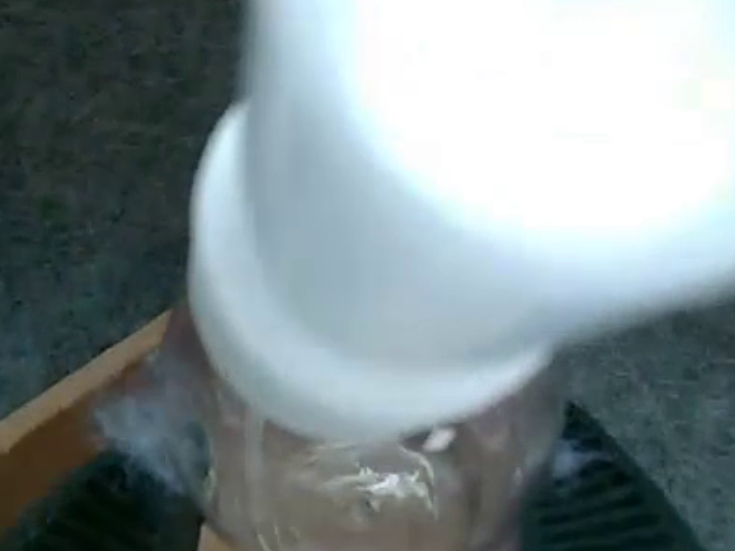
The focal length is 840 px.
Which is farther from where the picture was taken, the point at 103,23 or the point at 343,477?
the point at 103,23

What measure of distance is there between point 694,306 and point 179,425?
6.29 inches

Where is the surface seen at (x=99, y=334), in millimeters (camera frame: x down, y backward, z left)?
(15, -203, 67)

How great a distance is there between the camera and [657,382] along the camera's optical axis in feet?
0.701

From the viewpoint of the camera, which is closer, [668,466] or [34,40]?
[668,466]

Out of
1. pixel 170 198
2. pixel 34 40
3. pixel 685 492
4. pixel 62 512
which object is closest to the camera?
pixel 62 512

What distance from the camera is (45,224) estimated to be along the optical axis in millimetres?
217

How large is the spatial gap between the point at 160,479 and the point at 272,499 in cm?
1.6

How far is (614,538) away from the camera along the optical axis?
0.309ft

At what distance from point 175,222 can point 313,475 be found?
0.451 feet

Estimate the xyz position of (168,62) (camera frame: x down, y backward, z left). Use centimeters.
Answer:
(-6.4, -24.7, 5.9)

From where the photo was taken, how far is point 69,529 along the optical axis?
93mm

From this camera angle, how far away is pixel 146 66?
246mm

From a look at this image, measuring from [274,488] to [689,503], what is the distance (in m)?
0.134

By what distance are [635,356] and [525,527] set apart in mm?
129

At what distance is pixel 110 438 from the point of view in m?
0.110

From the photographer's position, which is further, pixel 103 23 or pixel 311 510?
pixel 103 23

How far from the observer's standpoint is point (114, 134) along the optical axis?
23.3 centimetres

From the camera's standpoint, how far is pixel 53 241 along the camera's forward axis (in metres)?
0.214

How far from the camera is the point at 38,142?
22.9 cm

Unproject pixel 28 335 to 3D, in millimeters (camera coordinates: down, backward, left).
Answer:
(15, -201, 84)

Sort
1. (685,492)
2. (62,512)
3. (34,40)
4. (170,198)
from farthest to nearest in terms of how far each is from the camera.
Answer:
1. (34,40)
2. (170,198)
3. (685,492)
4. (62,512)
